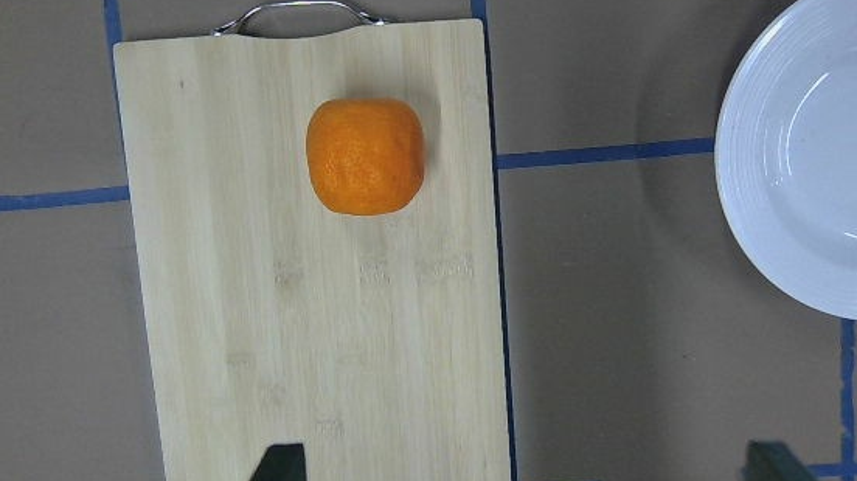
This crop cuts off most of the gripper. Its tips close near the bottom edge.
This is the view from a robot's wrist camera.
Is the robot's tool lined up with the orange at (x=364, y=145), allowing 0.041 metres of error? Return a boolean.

false

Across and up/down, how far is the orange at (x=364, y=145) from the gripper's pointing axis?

0.070 metres to the left, 0.062 metres up

